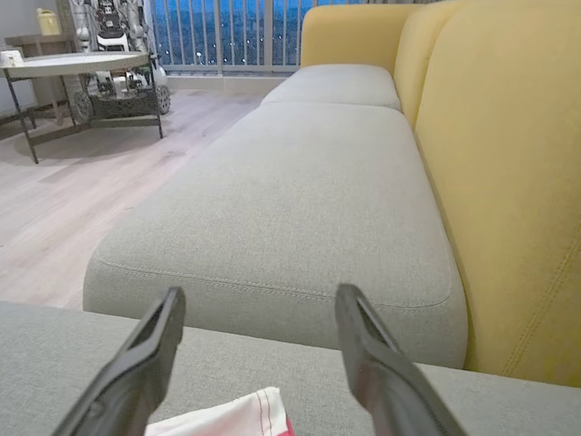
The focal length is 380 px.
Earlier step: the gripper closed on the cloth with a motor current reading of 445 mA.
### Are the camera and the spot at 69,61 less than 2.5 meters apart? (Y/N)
Y

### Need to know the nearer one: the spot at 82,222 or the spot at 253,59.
the spot at 82,222

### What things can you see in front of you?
Sofa, table, white cloth, railing, wheeled machine, gripper fingers

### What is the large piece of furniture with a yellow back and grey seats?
A sofa

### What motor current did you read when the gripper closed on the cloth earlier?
The motor current reading was 445 mA.

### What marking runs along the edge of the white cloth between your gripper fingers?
A line of stitching

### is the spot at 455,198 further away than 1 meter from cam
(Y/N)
N

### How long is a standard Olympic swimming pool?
50 metres

